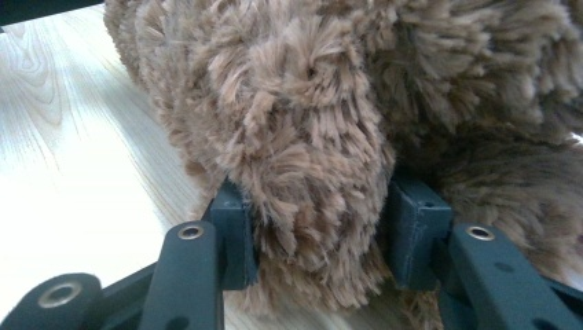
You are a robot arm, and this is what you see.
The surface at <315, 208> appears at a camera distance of 3 in.
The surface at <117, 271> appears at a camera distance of 5 in.
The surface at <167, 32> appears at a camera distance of 4 in.
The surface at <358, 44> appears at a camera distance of 3 in.
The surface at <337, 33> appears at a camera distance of 3 in.
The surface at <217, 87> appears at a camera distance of 3 in.
